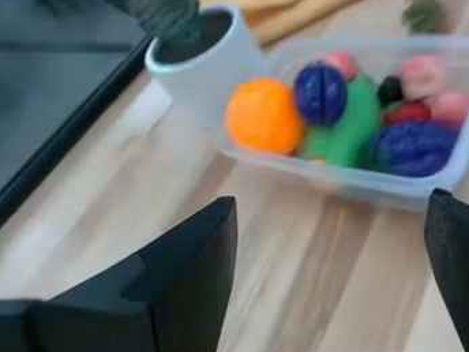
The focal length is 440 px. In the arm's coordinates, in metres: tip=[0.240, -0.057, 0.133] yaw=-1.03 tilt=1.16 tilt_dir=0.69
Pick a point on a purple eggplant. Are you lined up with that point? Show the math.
Purple eggplant: at (319, 82)
Where the gripper would land, going straight down: below the picture
Gap right in the picture: about -0.016 m
Gap up in the picture: about 0.148 m
Picture right, in the arm's axes = (cos(yaw), sin(yaw)) = (cos(-1.03), sin(-1.03)) = (0.515, -0.857)
Picture up, in the arm's axes = (-sin(yaw), cos(yaw)) = (0.857, 0.515)
Move = gap right * picture right + gap up * picture up = -0.016 * (0.515, -0.857) + 0.148 * (0.857, 0.515) = (0.119, 0.090) m
New position = tip + move = (0.240, -0.057) + (0.119, 0.090) = (0.359, 0.033) m
Distance to move = sqrt(0.119^2 + 0.090^2) = 0.149 m
Lined up (within 0.02 m)? 0.149 >= 0.02, so no
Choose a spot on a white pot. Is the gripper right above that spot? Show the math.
White pot: at (198, 79)
Where the gripper would land, going straight down: below the picture
Gap right in the picture: about -0.123 m
Gap up in the picture: about 0.227 m
Picture right, in the arm's axes = (cos(yaw), sin(yaw)) = (cos(-1.03), sin(-1.03)) = (0.515, -0.857)
Picture up, in the arm's axes = (-sin(yaw), cos(yaw)) = (0.857, 0.515)
Move = gap right * picture right + gap up * picture up = -0.123 * (0.515, -0.857) + 0.227 * (0.857, 0.515) = (0.131, 0.222) m
New position = tip + move = (0.240, -0.057) + (0.131, 0.222) = (0.371, 0.165) m
Distance to move = sqrt(0.131^2 + 0.222^2) = 0.258 m
Lined up (within 0.02 m)? 0.258 >= 0.02, so no
